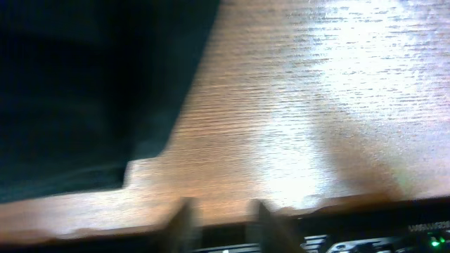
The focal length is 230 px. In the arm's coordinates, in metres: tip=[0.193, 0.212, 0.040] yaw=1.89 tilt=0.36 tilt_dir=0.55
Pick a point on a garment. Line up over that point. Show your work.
Garment: at (100, 55)
Where the gripper would land: (215, 121)
Offset right in the image ≈ -0.048 m
Offset up in the image ≈ 0.044 m
Image right, in the arm's axes = (cos(yaw), sin(yaw)) = (cos(1.89), sin(1.89)) = (-0.314, 0.949)
Image up, in the arm's axes = (-sin(yaw), cos(yaw)) = (-0.949, -0.314)
Move = offset right * image right + offset up * image up = -0.048 * (-0.314, 0.949) + 0.044 * (-0.949, -0.314) = (-0.027, -0.059) m
New position = tip + move = (0.193, 0.212) + (-0.027, -0.059) = (0.166, 0.153) m
Distance to move = sqrt((-0.027)^2 + (-0.059)^2) = 0.065 m
Lined up before moving (within 0.02 m)? 0.065 >= 0.02, so no
